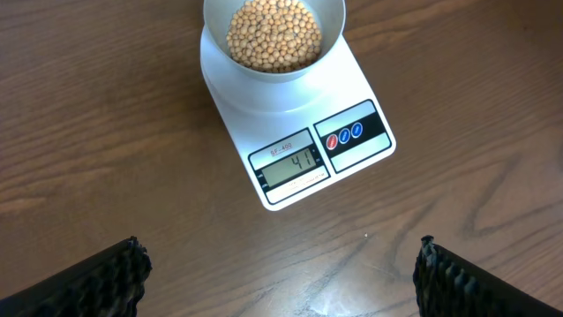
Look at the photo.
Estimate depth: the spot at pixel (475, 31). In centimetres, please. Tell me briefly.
33.7 cm or so.
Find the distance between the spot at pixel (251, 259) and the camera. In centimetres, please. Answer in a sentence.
That's 28.7 cm.
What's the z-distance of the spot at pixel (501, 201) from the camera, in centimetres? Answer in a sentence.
I'd say 30.6 cm.
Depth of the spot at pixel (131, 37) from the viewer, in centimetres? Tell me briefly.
Close to 31.9 cm.
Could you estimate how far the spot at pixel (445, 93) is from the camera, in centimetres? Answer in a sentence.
It's 32.3 cm away.
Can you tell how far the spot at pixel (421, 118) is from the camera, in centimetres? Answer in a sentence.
Its depth is about 31.7 cm.
